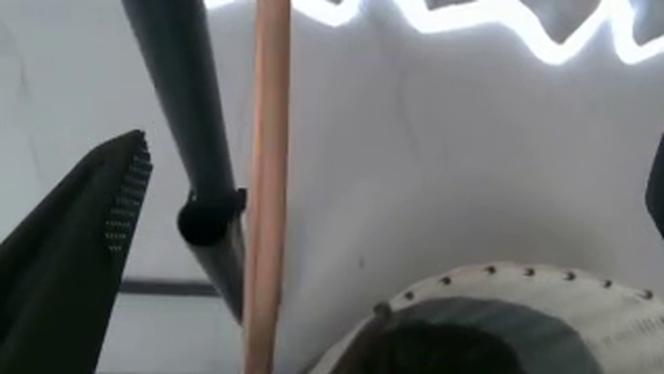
The distance from the camera to pixel <397, 21> is 115.2 cm.
The distance from the camera to pixel <435, 42> is 115.3 cm.
The distance from the camera to pixel <109, 99> is 110.9 cm.
The distance from the camera to pixel <30, 92> is 110.1 cm.
The distance from the camera to pixel <360, 226> is 111.1 cm.
The distance from the camera to pixel <138, 281> is 106.9 cm.
Pixel <472, 57> and pixel <360, 226> sit about 35.1 cm from each other.
